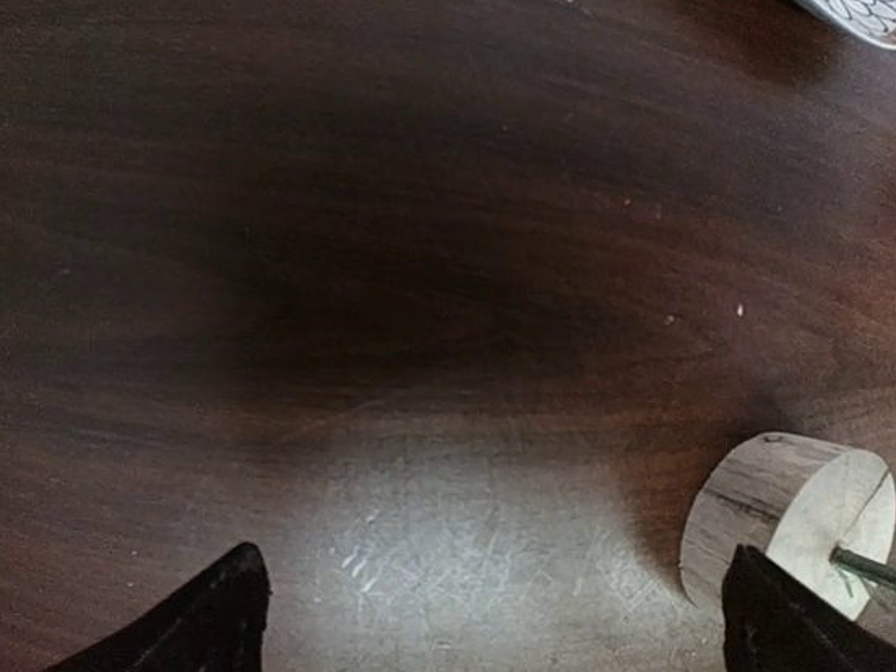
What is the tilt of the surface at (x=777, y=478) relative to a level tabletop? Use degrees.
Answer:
89 degrees
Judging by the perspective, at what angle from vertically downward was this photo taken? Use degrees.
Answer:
12 degrees
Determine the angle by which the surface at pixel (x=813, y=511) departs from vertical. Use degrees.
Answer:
89 degrees
